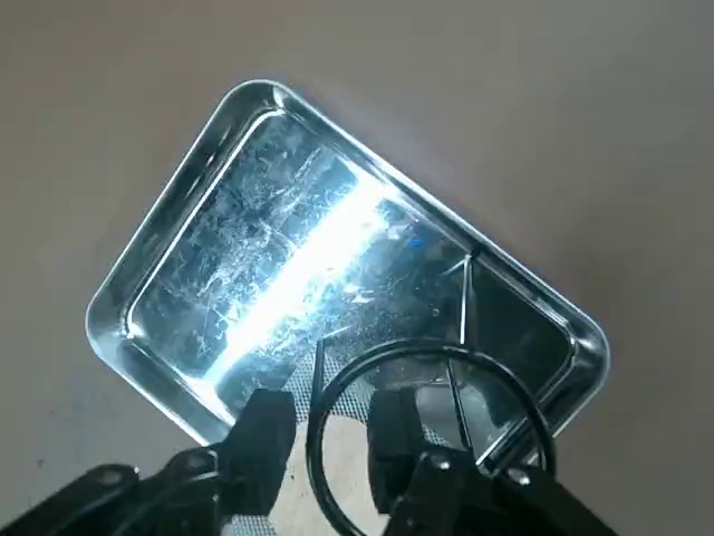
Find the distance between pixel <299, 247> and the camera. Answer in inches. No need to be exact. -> 11 inches
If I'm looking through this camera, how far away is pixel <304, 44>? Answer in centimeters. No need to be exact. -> 26 centimeters
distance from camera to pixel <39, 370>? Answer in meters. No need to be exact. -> 0.31 meters
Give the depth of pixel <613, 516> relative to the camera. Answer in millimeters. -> 255 millimeters
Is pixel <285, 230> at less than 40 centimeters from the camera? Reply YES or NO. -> YES
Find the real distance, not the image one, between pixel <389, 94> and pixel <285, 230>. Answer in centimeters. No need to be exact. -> 10 centimeters
